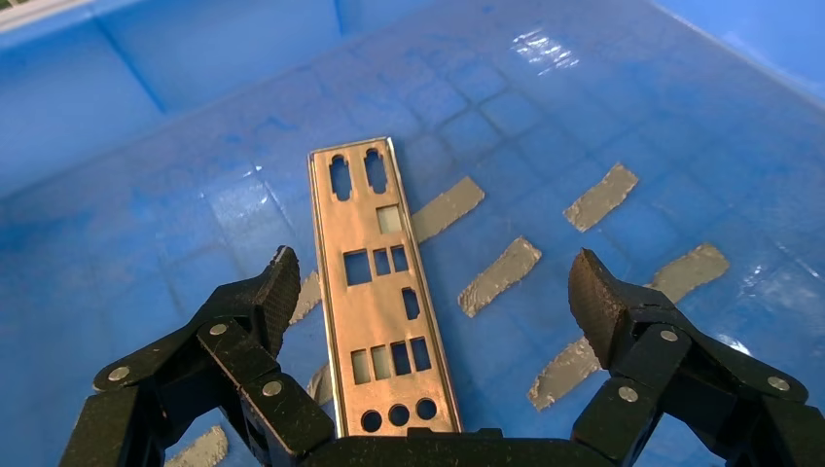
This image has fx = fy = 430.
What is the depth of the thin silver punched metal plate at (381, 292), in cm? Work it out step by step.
Physical size: about 5.3 cm
Opposite edges: (322, 303), (425, 282)
Apparent size = sqrt((425 - 322)^2 + (303 - 282)^2) = 105 px
Distance from the camera = focal length * physical size / apparent size = 430 * 5.3 / 105 = 21.7 cm
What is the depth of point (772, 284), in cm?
21.0
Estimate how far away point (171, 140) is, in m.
0.272
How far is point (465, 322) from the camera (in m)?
0.213
